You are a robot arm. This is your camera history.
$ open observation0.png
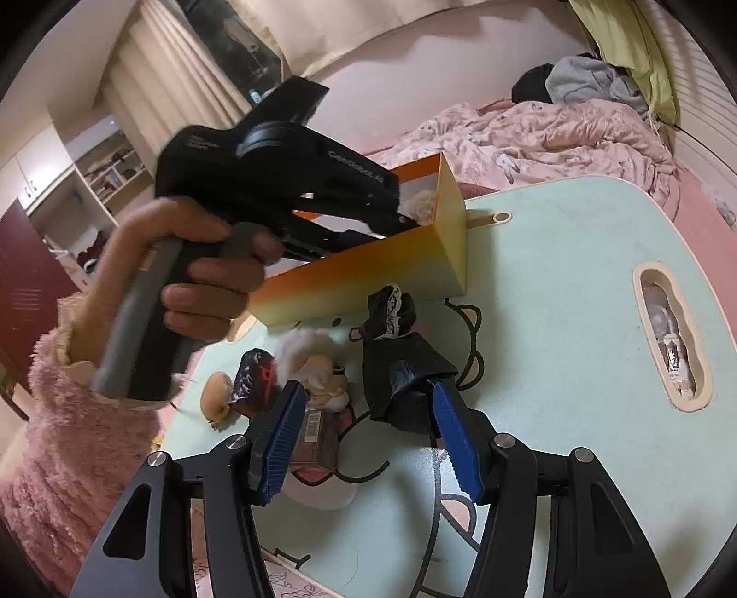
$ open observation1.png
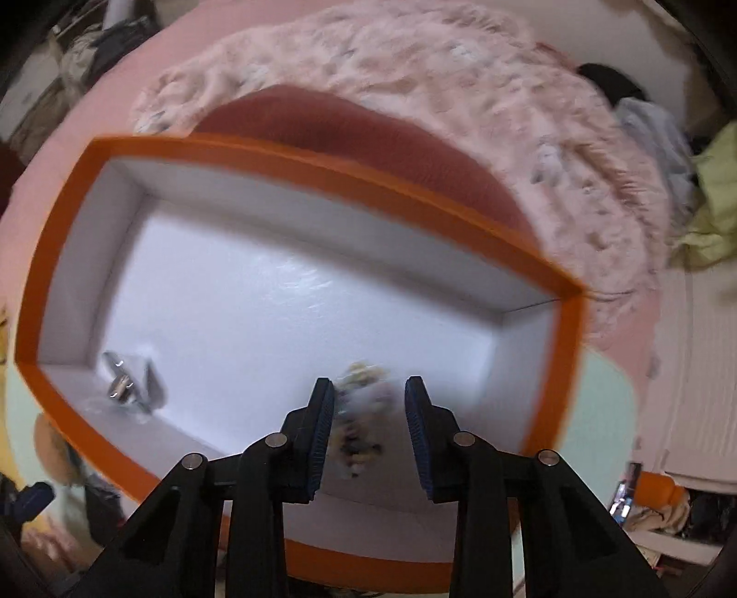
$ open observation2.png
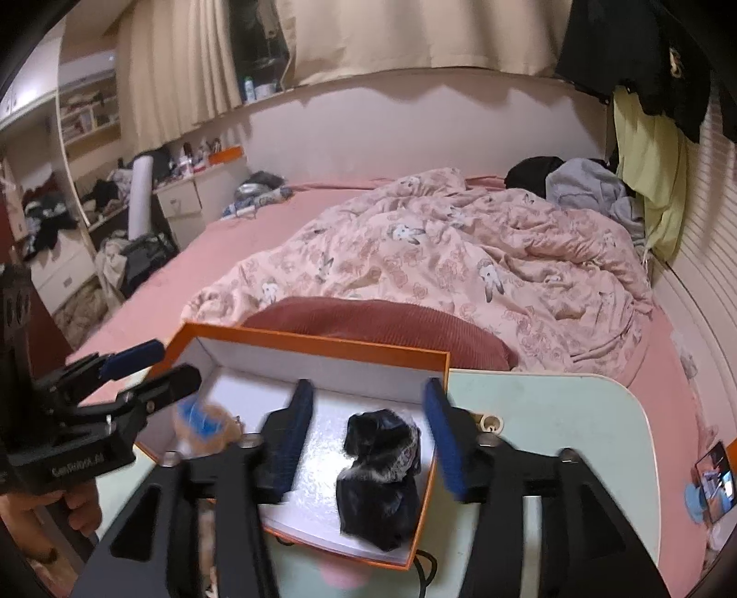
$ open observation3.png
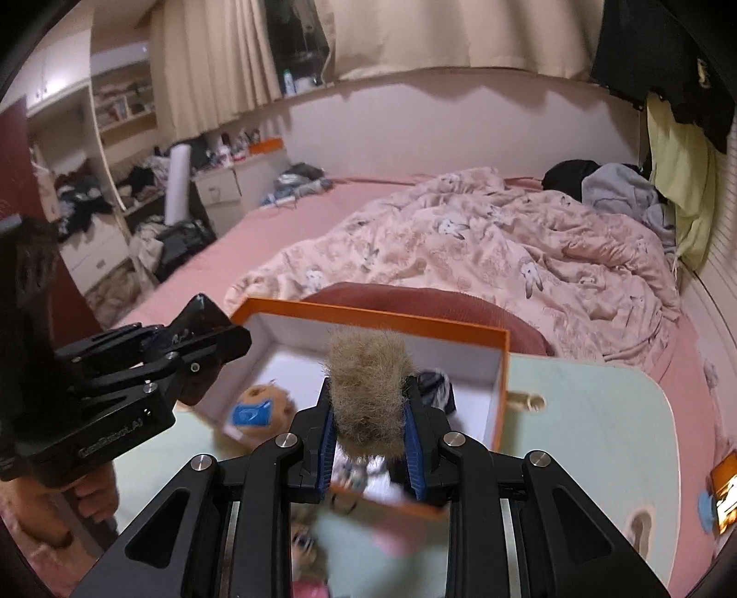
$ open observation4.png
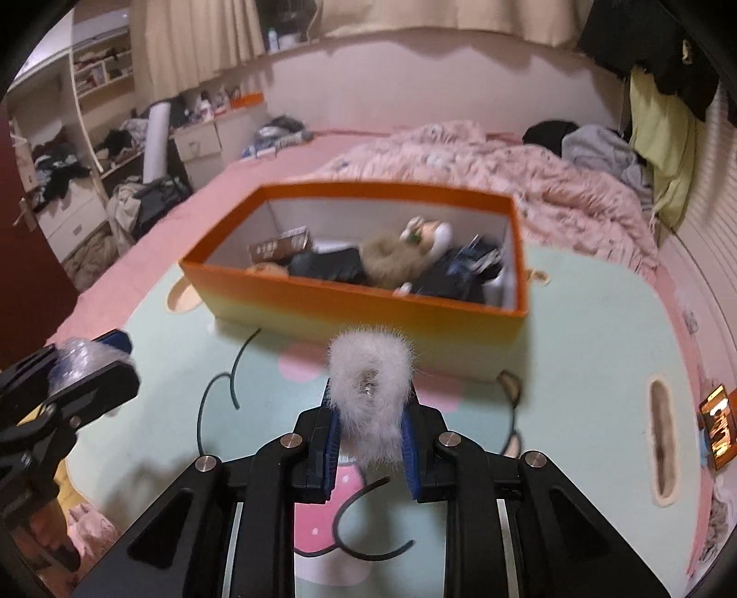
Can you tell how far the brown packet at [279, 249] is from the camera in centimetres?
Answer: 23.1 centimeters.
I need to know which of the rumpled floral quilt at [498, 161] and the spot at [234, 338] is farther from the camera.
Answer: The rumpled floral quilt at [498, 161].
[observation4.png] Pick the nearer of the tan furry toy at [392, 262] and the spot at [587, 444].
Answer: The spot at [587, 444].
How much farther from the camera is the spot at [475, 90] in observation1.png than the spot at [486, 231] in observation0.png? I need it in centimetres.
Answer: 4.6 centimeters.
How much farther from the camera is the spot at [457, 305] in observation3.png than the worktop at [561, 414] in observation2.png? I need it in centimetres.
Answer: 12.7 centimeters.
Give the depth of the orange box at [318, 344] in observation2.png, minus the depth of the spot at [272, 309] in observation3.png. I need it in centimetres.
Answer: -6.9 centimeters.
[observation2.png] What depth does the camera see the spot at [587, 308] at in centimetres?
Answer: 49.2 centimeters.
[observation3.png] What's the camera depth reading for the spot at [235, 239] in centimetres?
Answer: 109.6 centimeters.
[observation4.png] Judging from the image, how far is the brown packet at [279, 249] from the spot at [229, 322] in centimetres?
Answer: 7.8 centimeters.
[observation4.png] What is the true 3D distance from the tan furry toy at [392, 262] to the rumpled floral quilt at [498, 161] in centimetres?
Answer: 80.0 centimeters.
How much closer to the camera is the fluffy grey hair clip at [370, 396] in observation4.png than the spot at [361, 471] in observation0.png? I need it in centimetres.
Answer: 6.2 centimeters.
